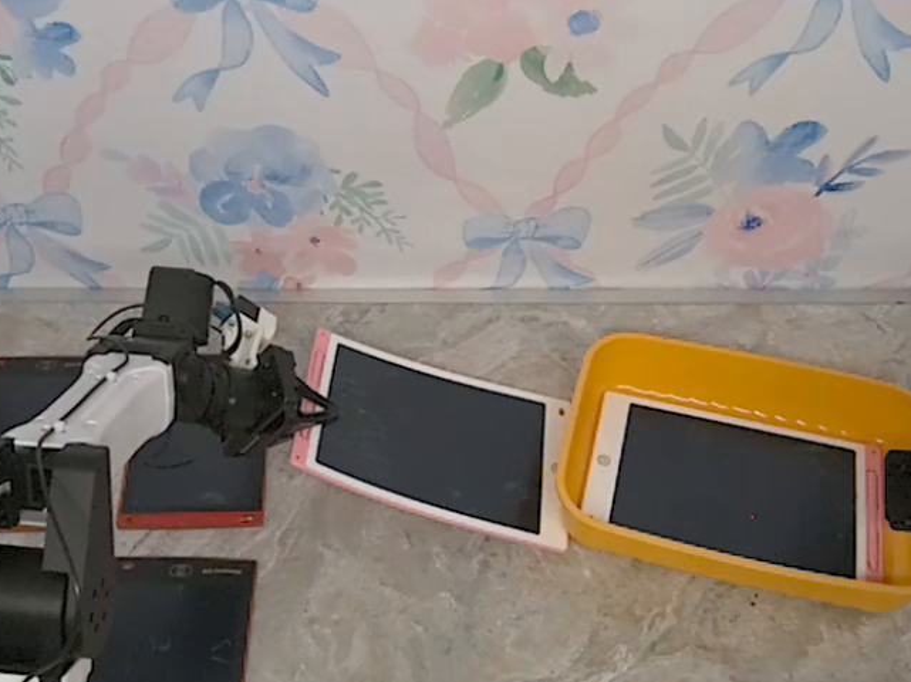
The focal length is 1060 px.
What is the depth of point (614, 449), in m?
1.089
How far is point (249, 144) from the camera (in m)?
1.107
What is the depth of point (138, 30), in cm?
101.3
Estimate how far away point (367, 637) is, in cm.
96.4
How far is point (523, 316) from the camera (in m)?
1.214
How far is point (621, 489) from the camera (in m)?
1.053
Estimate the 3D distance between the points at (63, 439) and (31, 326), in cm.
60.5
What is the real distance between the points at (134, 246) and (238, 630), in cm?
48.3
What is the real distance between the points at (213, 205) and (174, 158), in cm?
7.7
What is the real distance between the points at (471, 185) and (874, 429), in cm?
49.2
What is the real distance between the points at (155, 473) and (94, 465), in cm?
46.8
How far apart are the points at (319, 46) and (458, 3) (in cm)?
14.0
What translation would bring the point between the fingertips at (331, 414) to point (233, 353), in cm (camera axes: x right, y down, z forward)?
-8.4, -5.5, -8.4
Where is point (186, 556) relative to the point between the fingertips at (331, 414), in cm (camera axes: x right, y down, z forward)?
-13.8, 13.6, -2.0
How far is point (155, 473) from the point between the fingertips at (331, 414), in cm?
19.5
